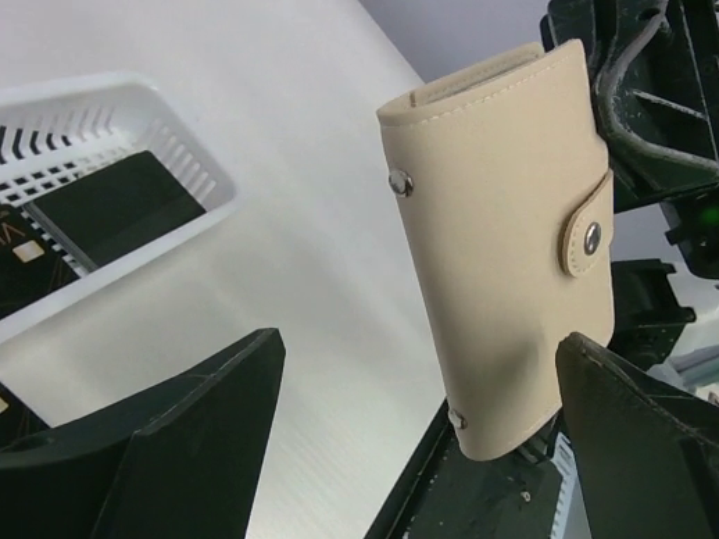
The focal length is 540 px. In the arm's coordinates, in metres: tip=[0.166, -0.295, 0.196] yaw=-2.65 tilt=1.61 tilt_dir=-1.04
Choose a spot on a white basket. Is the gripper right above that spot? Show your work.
White basket: pixel (36, 136)
Going straight down, the gripper lands at: (415, 345)
Error right in the picture ≈ -0.135 m
Error up in the picture ≈ 0.164 m
Picture right, in the arm's axes = (cos(yaw), sin(yaw)) = (cos(-2.65), sin(-2.65)) = (-0.882, -0.472)
Picture up, in the arm's axes = (-sin(yaw), cos(yaw)) = (0.472, -0.882)
Move = error right × picture right + error up × picture up = -0.135 × (-0.882, -0.472) + 0.164 × (0.472, -0.882) = (0.196, -0.081) m
New position = tip + move = (0.166, -0.295) + (0.196, -0.081) = (0.362, -0.376) m
Distance to move = √(0.196² + (-0.081)²) = 0.212 m
Lined up (within 0.02 m)? 0.212 ≥ 0.02, so no
